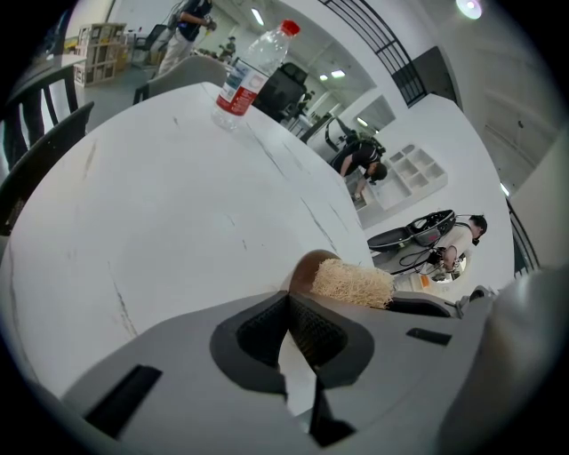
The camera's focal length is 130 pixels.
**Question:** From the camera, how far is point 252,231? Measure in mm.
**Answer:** 165 mm

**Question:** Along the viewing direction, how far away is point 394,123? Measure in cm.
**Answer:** 225.3 cm

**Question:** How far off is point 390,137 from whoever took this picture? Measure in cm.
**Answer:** 222.1 cm

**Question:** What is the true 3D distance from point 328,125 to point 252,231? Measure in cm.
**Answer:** 285.9 cm

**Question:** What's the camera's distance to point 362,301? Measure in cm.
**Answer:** 9.1 cm

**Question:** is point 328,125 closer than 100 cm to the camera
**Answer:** no

